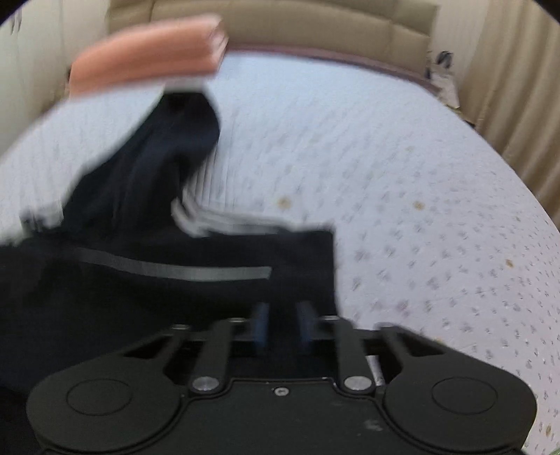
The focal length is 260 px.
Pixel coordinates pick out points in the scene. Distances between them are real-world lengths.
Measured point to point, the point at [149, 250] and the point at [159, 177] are 86 mm apart.
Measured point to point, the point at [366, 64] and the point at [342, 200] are 1210 mm apart.
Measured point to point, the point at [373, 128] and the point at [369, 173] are 229 mm apart.
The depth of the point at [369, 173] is 434 mm.
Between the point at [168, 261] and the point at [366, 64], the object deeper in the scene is the point at [366, 64].
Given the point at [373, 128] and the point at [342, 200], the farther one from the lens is the point at [373, 128].
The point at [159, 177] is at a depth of 269 mm.
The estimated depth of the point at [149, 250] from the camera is 245 mm.
